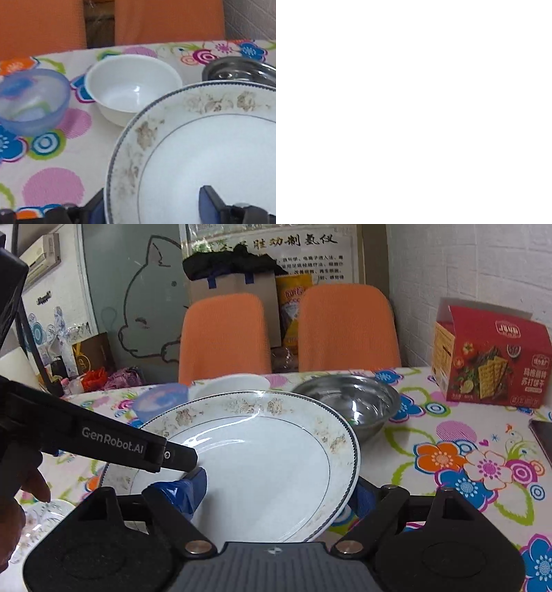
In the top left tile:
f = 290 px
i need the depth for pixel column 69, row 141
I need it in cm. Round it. 33
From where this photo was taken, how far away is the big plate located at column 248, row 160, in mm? 170
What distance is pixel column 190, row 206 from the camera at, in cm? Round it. 16
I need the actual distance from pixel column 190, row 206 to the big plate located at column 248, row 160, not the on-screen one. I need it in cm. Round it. 5
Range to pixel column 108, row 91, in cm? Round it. 38
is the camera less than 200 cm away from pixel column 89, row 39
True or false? true
